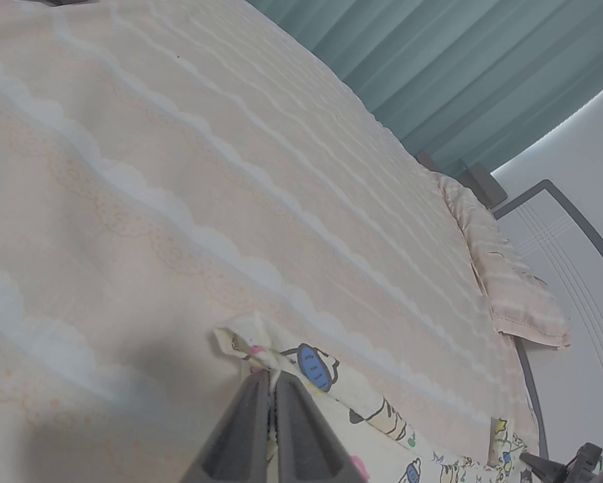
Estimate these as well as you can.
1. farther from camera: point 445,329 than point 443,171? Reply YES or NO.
NO
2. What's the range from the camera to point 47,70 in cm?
9.5 cm
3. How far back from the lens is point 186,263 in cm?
11.1 cm
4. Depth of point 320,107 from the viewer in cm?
42.1 cm
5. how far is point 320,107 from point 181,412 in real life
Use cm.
45.4 cm
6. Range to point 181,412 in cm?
7.7 cm
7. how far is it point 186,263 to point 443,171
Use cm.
157.8 cm
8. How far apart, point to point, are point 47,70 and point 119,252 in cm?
13.0 cm
